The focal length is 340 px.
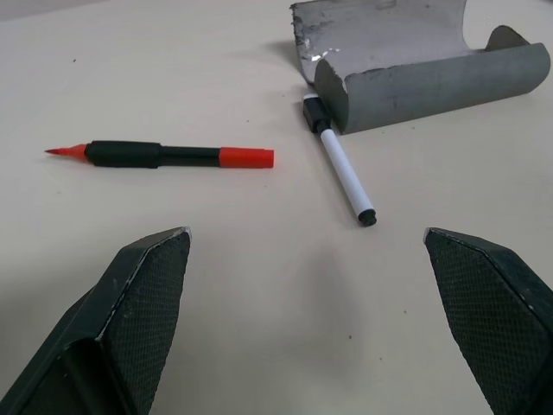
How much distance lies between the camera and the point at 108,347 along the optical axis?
57 millimetres

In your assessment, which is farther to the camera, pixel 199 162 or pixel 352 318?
pixel 199 162

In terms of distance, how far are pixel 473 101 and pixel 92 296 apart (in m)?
0.27

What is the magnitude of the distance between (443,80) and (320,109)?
0.278 ft

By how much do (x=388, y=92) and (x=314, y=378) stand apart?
17.3 centimetres

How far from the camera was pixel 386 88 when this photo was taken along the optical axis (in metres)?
0.21

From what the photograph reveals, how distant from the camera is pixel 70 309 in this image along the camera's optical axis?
0.210ft

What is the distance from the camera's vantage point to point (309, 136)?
235 millimetres

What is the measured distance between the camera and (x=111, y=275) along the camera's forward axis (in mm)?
66

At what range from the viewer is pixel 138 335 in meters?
0.07

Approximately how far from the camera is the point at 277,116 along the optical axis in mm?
250

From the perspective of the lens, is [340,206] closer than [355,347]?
No

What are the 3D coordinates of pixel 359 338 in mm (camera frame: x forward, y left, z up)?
(144, -35, -55)

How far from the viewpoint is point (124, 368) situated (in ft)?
0.20

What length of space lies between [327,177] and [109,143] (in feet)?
0.45

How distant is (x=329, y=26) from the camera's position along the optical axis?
26.2cm

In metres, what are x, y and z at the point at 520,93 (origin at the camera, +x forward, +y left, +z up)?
(0.260, -0.190, 0.090)

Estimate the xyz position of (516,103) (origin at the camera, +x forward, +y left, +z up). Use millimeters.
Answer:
(265, -190, 84)

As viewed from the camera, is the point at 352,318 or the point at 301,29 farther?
the point at 301,29

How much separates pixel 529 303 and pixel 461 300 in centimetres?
2.2
